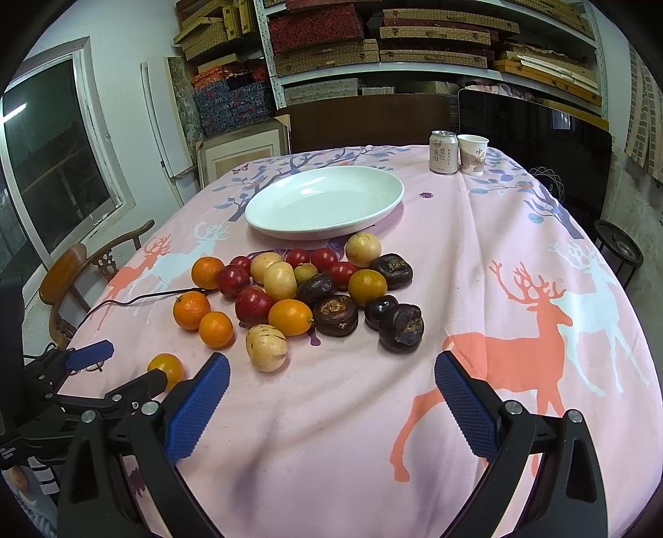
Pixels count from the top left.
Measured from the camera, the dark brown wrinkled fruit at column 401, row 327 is twenty centimetres away.
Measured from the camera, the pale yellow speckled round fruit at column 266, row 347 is twenty centimetres away.
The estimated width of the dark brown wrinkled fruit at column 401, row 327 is four centimetres.
